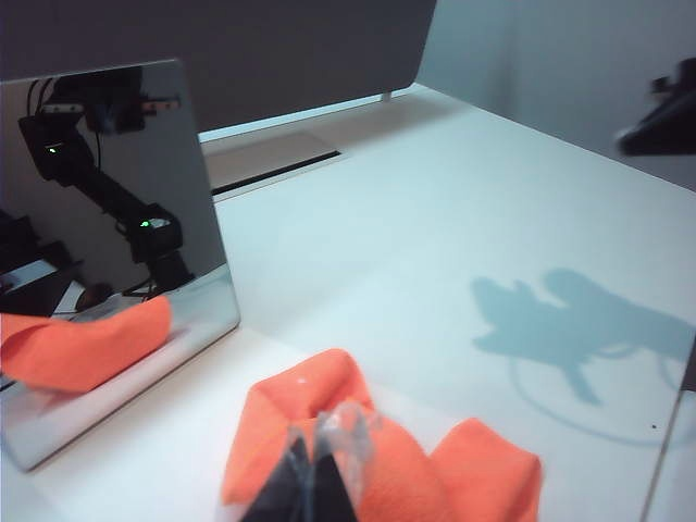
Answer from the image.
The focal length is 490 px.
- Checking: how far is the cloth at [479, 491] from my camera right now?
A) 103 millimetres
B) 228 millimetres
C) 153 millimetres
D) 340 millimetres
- D
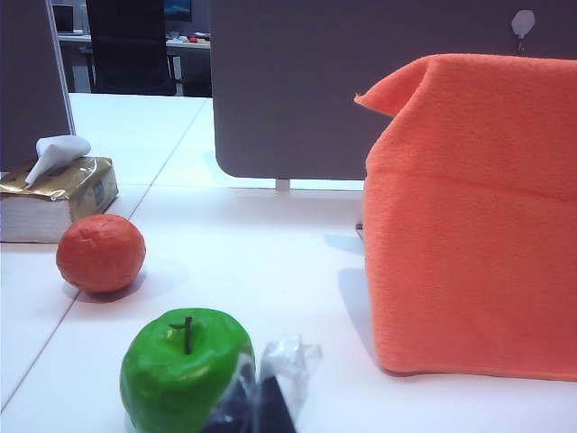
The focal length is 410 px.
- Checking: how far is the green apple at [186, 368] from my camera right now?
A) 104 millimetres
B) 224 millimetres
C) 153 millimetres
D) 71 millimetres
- B
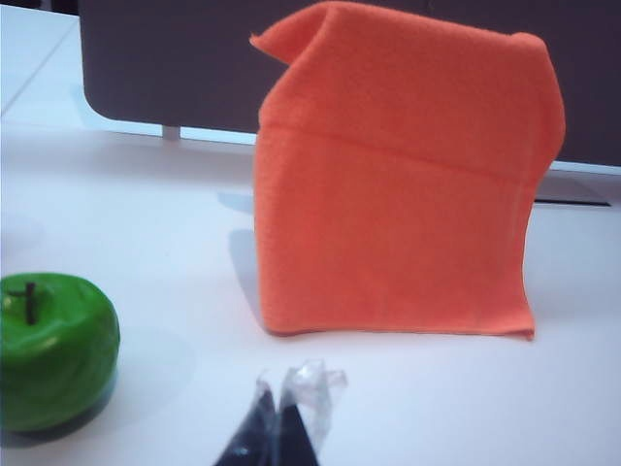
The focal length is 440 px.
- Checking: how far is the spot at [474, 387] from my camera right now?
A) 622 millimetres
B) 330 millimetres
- B
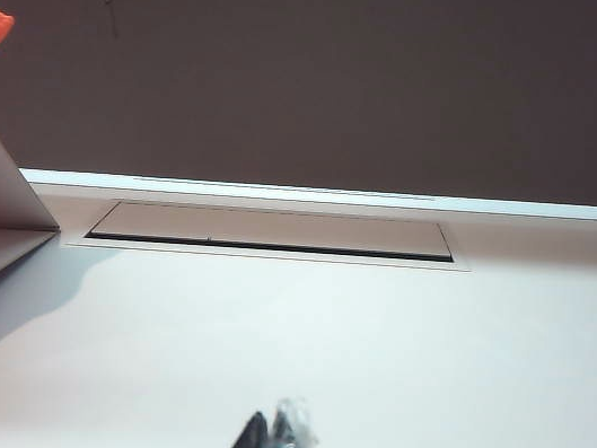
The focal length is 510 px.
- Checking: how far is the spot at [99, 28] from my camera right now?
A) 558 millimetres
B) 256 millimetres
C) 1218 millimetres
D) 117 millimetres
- A
